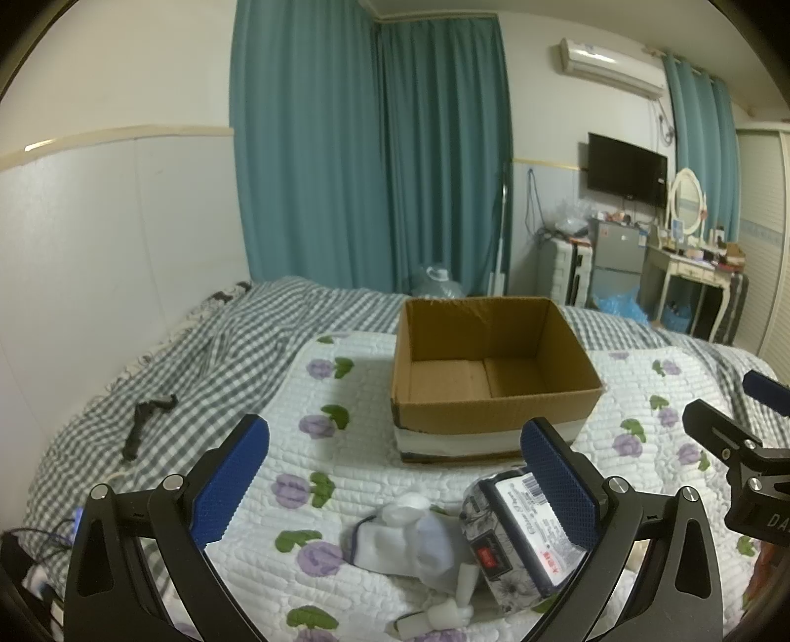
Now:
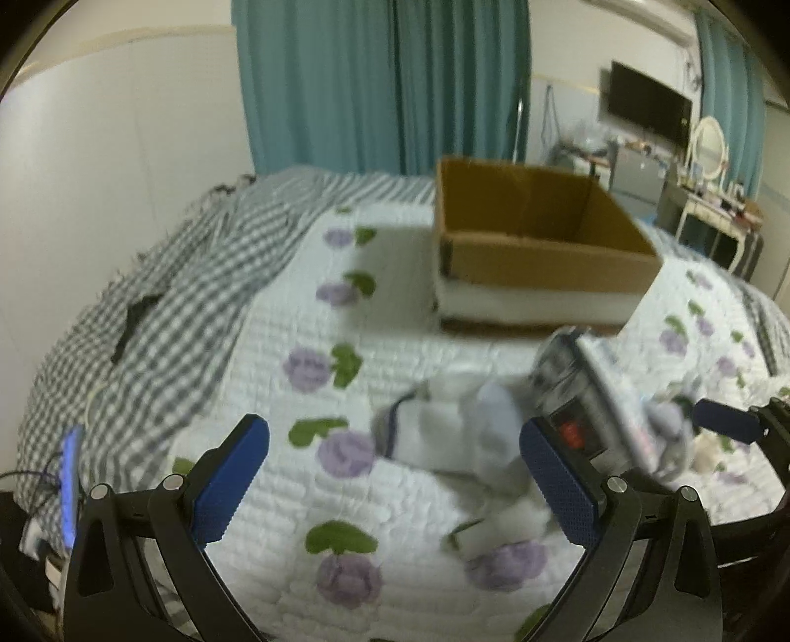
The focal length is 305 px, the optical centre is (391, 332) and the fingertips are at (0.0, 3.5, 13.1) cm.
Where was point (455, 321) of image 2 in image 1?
[412, 456]
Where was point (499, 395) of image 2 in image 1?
[433, 525]
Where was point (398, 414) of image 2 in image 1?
[358, 533]
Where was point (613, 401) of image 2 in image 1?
[519, 535]
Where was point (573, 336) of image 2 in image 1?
[494, 481]
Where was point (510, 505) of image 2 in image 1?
[441, 603]
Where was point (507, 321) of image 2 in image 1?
[456, 456]
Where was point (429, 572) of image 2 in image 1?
out of view
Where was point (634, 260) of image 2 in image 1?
[574, 394]
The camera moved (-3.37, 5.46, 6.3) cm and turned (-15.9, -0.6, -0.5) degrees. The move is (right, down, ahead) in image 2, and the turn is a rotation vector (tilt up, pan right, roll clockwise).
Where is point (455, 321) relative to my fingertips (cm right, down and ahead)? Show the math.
Match in image 1: (412, 456)
Lens distortion: too large to triangulate
Depth ~ 27.2 cm
Right of the camera = (x - centre x) * depth / focal length = (455 - 391) * 27.2 / 305 = 5.7 cm
Down from the camera = (y - centre y) * depth / focal length = (321 - 332) * 27.2 / 305 = -1.0 cm
Offset = (right, down, depth) - fingertips = (5.7, -1.0, 27.2) - (0.0, 3.5, 13.1) = (5.7, -4.5, 14.1) cm
Between the fingers? no
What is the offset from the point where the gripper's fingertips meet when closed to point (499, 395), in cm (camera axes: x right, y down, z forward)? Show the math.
Match in image 1: (433, 525)
Lens distortion: large, but it mostly cancels out here
Corrected for the turn = (433, 525) rotated by (15.9, 0.6, 0.5) degrees = (430, 422)
Parallax in x = 430 - 499 = -69 px
Pixels from centre = 430 - 391 = 39 px
Depth = (focal length * move right - pixels from centre * move ahead) / parallax = (305 * (-3.37) - 39 * 6.3) / (-69) = (-1027.85 - 245.7) / (-69) = -1273.55 / (-69) = 18.5 cm
Right of the camera ~ 7.0 cm
Down from the camera ~ 4.1 cm
Offset = (right, down, depth) - fingertips = (7.0, 4.1, 18.5) - (0.0, 3.5, 13.1) = (7.0, 0.6, 5.4) cm
Between the fingers? no
